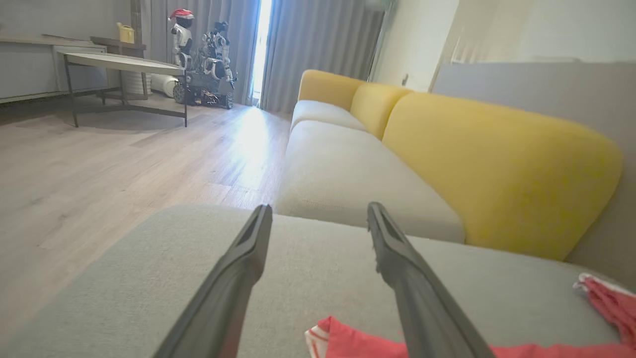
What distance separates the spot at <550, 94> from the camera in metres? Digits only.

0.88

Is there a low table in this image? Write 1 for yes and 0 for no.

1

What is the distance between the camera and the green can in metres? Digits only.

not in frame

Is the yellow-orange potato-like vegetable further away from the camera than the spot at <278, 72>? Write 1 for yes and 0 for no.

can't see any yellow-orange potato-like vegetable

